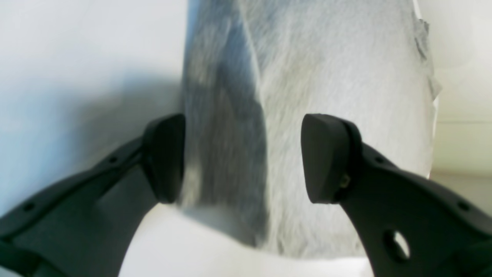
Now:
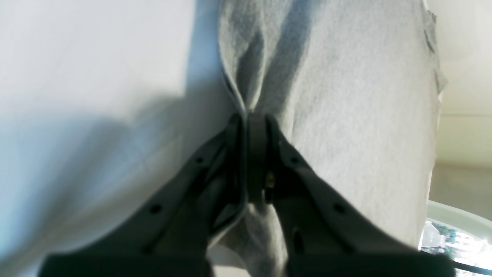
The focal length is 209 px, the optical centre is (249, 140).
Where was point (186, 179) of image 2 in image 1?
on the gripper
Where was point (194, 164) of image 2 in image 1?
on the gripper
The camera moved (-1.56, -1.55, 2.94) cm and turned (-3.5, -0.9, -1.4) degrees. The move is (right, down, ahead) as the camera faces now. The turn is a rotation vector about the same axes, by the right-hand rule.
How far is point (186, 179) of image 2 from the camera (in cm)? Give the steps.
Match in image 1: it moves with the camera, so can't triangulate
Depth by eye ≈ 7.3 cm
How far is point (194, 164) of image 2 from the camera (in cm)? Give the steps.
Match in image 1: it moves with the camera, so can't triangulate
Depth by eye ≈ 8.1 cm
